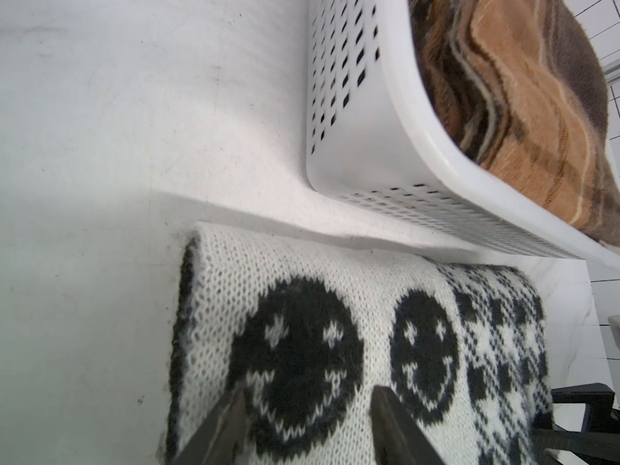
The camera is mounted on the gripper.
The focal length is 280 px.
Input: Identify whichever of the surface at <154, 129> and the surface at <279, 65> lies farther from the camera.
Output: the surface at <279, 65>
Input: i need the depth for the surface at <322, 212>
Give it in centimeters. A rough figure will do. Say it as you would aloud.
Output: nineteen centimetres
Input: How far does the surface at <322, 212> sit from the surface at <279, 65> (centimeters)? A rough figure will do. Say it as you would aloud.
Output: ten centimetres
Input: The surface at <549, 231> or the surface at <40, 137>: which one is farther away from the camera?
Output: the surface at <549, 231>
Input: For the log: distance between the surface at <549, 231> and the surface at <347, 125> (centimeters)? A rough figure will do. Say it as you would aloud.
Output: eleven centimetres
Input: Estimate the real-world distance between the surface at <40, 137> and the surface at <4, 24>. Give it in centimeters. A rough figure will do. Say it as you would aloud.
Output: four centimetres
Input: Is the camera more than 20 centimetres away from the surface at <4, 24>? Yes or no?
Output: no
